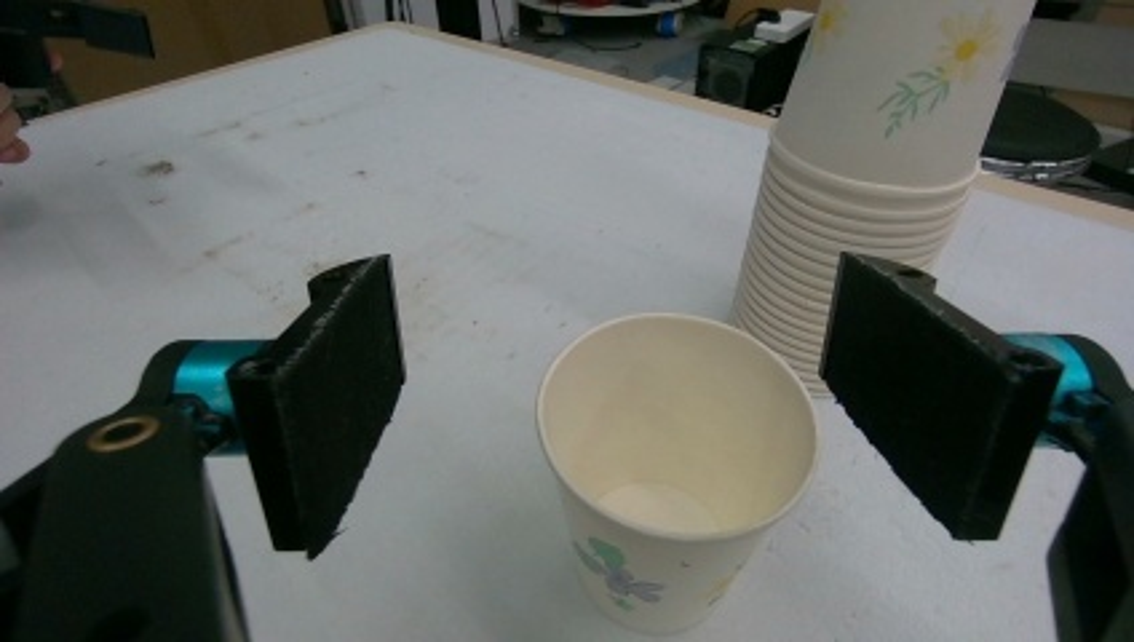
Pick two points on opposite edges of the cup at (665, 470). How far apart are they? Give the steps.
Physical span ~ 6.6 cm
Edge pixels: (564, 497), (817, 430)
Span in the image = sqrt((817 - 564)**2 + (497 - 430)**2) = 262 px
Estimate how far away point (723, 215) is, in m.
0.368
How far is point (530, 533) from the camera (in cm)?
21.0
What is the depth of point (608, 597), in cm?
17.5
